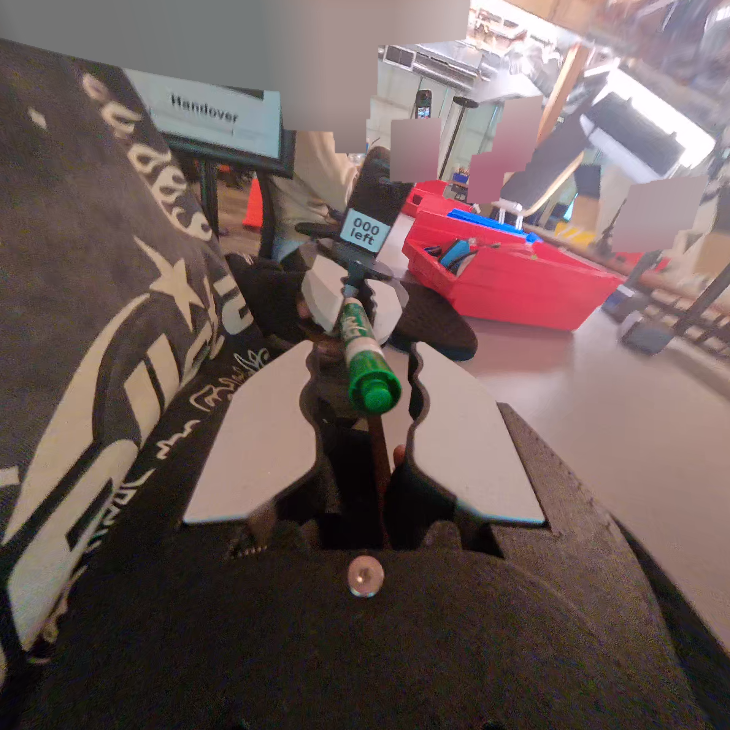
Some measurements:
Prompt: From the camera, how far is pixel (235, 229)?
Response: 2.917m.

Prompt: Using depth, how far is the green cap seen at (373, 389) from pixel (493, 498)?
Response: 0.048m.

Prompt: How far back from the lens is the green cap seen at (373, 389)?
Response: 0.102m.

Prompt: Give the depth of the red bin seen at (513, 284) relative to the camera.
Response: 0.433m.

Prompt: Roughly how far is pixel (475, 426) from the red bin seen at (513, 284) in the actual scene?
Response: 0.414m.

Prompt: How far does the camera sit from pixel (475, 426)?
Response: 0.084m.

